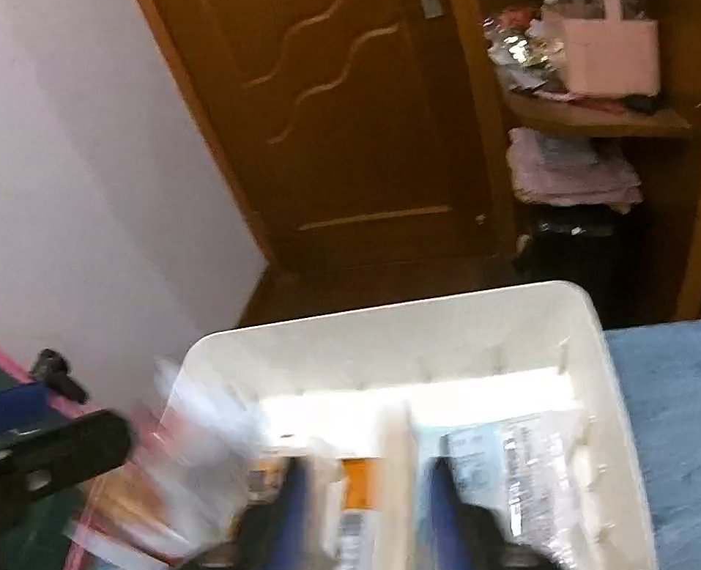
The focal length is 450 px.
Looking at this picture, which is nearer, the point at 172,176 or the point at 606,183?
the point at 606,183

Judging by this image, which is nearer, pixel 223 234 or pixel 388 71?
pixel 388 71

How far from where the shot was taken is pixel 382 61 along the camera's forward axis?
113.3 centimetres

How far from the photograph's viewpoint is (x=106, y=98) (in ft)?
3.219

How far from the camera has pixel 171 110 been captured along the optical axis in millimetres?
1231

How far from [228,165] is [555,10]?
1.122m

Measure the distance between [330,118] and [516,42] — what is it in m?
0.608

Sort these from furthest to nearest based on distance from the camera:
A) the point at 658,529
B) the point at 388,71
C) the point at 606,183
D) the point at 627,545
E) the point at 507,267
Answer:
the point at 507,267 → the point at 388,71 → the point at 606,183 → the point at 658,529 → the point at 627,545

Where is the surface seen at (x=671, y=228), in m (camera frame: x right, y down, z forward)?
(0.586, -0.127, 0.671)

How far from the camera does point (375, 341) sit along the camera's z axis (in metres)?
0.345

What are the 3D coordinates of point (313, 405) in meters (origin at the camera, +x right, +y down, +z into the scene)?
(-0.033, 0.105, 0.383)

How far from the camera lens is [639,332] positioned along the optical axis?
1.088 feet

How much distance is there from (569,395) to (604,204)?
729 millimetres

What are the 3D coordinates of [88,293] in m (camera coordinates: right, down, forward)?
(-0.610, 0.000, 0.921)

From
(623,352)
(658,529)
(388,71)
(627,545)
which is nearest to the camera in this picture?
(627,545)

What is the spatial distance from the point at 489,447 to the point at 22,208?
968 mm

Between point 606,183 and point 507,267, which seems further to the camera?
point 507,267

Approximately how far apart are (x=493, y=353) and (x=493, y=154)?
1043 mm

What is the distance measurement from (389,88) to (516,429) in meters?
1.130

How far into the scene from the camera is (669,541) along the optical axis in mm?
200

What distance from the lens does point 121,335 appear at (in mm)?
1008

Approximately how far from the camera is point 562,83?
707 millimetres

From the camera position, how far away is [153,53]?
3.747 feet
